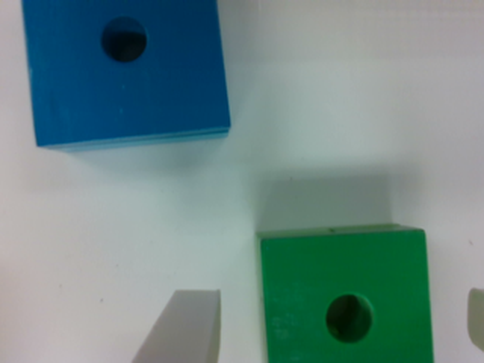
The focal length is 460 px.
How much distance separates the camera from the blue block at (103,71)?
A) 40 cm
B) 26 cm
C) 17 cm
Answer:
C
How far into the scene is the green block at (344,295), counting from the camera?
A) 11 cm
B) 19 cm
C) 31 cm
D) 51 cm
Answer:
B
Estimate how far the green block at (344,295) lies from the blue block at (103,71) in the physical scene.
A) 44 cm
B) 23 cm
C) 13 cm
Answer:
C
